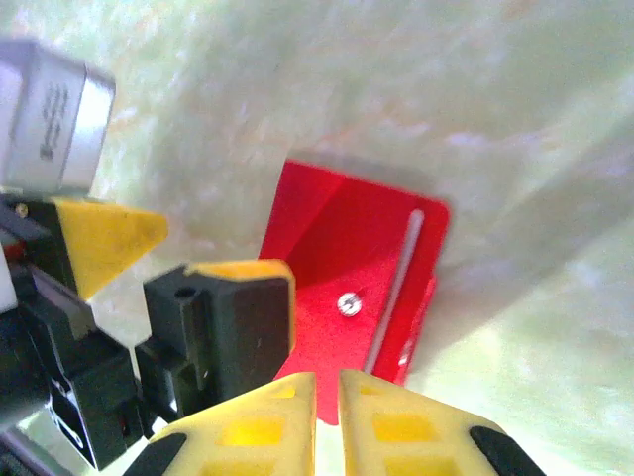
Does the spot at pixel (x=285, y=45) appear closer to the camera than the spot at pixel (x=599, y=199) in this picture? Yes or no?
No

is the spot at pixel (x=259, y=129) more distant from the lens than the spot at pixel (x=506, y=57)
Yes or no?
Yes

Which would the camera see as farther away: the spot at pixel (x=416, y=361) or the spot at pixel (x=304, y=130)?
The spot at pixel (x=304, y=130)

Where along the depth axis is the spot at pixel (x=260, y=142), counting from the camera? Say it as you would aloud.
Twenty-one centimetres

Can you estimate how far the spot at pixel (x=599, y=199) is from the spot at pixel (x=260, y=142)? Say it as you would aloud.
Sixteen centimetres

Give the 3D distance separating the spot at pixel (x=416, y=361) and the spot at pixel (x=506, y=57). Say it as you would aloud.
Thirteen centimetres

